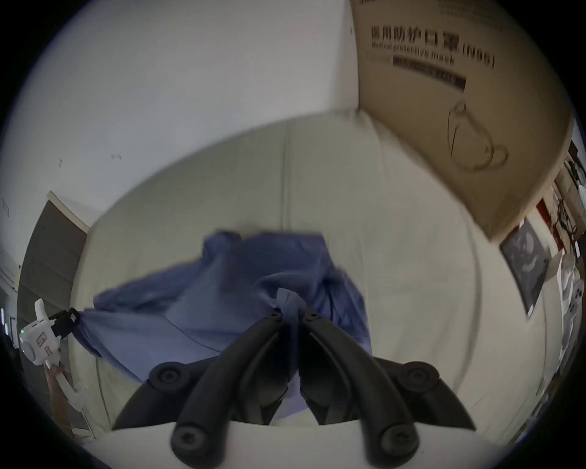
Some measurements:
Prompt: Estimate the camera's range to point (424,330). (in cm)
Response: Around 14 centimetres

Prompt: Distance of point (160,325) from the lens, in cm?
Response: Around 20 centimetres

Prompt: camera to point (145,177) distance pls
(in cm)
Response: Around 50 centimetres

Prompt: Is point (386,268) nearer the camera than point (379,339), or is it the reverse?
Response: Point (379,339)

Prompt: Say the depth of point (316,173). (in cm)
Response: Around 30 centimetres

